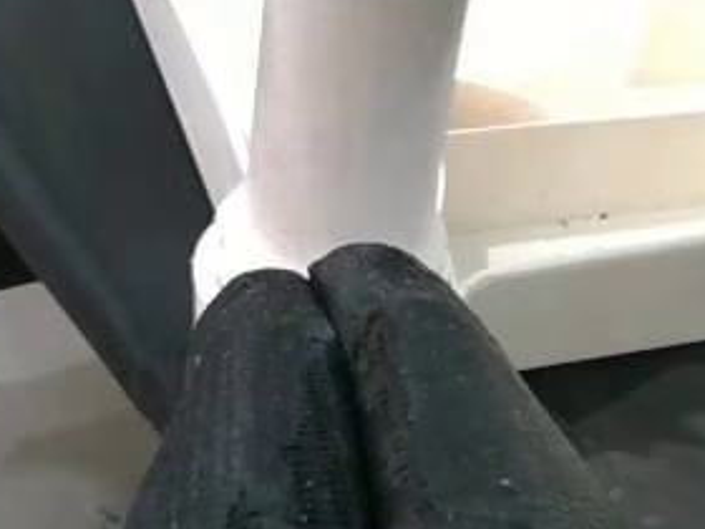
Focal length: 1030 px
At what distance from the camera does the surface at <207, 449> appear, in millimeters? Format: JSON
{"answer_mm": 69}

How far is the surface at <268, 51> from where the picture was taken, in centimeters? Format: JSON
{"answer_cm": 17.3}

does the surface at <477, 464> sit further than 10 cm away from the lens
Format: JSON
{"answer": false}

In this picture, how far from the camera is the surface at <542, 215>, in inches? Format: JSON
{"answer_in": 10.4}

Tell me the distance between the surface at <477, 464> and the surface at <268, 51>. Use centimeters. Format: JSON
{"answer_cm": 12.0}

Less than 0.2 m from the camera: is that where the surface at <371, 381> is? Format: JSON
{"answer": true}

